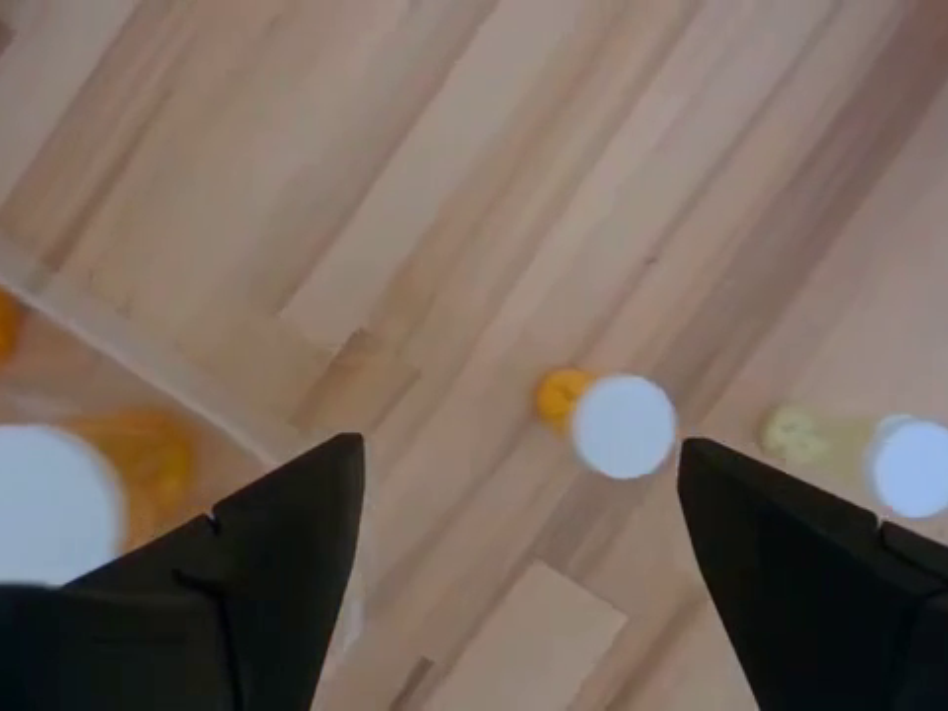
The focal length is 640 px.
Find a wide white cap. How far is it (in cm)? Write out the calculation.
Position in the image: (915, 455)
Edges: (915, 419), (915, 518)
Size in pixels = 518 - 419 = 99 px
Physical size ≈ 2.6 cm
Depth = focal length * physical size / size in pixels = 640 * 2.6 / 99 = 16.8 cm
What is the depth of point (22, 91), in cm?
19.3
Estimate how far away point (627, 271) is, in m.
0.219
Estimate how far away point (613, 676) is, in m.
0.230
